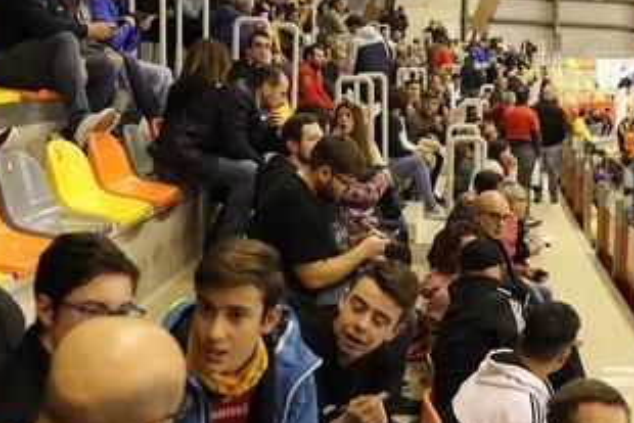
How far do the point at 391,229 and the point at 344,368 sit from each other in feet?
8.87

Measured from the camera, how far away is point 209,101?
4961 millimetres

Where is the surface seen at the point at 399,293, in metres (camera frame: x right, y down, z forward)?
(0.23, 0.22, 2.69)

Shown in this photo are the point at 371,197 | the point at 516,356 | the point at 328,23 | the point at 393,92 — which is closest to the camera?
the point at 516,356

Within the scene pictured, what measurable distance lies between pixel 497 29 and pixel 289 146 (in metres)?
28.1

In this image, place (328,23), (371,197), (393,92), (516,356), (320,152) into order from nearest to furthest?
(516,356) < (320,152) < (371,197) < (393,92) < (328,23)

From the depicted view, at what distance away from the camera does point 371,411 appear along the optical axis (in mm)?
2652

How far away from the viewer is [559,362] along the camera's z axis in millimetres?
3002

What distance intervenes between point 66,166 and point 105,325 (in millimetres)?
3527

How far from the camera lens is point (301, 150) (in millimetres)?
4406

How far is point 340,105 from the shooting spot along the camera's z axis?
558cm

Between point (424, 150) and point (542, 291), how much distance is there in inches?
136

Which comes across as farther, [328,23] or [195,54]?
[328,23]

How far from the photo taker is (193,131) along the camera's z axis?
16.6ft

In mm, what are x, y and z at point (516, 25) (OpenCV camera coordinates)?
(6543, -6098, 31272)

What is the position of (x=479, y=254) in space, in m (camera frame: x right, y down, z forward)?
(0.62, 0.16, 3.72)

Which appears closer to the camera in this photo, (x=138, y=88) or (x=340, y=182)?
(x=340, y=182)

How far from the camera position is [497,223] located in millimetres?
4441

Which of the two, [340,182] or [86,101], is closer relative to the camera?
[340,182]

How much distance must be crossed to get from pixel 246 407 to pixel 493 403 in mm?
902

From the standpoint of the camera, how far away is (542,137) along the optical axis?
11733mm

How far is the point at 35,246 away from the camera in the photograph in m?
3.69

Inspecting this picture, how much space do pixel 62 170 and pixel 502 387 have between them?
260 cm
